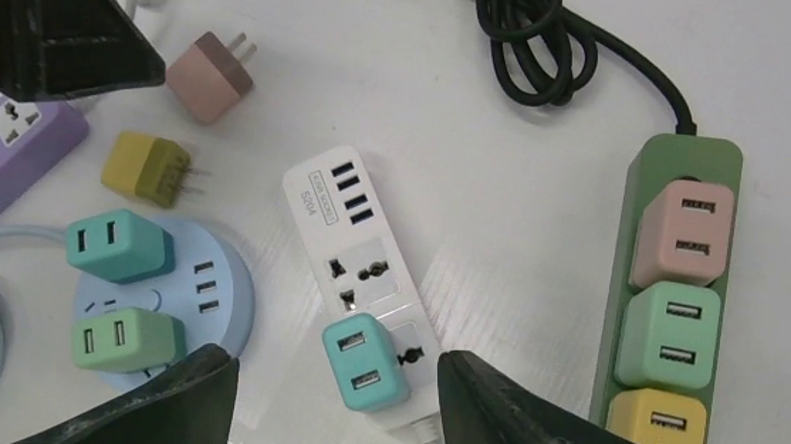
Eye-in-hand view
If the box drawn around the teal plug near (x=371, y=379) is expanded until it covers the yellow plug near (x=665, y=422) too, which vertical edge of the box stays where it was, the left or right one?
Left

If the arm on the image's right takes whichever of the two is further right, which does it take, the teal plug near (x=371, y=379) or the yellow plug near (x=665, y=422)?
The yellow plug

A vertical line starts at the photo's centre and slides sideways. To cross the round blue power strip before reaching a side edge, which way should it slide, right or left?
Left

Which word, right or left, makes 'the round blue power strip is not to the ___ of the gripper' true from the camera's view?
Right

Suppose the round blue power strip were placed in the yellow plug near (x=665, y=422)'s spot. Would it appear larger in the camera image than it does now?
Yes

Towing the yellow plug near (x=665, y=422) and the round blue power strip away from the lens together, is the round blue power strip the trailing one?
No

